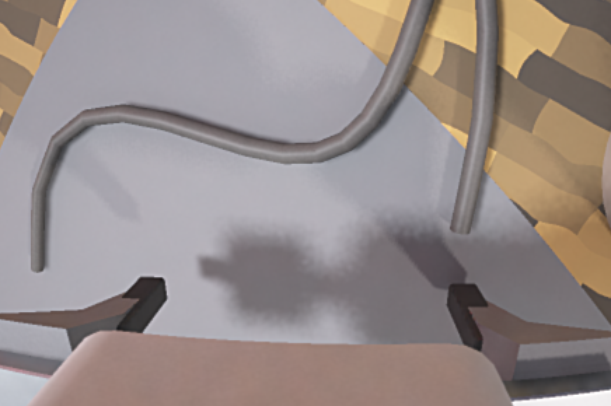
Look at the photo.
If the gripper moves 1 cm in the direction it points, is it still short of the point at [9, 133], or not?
yep
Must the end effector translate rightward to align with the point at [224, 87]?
nope
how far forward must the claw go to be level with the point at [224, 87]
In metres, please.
about 0.016 m
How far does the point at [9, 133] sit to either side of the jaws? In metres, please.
0.119 m left
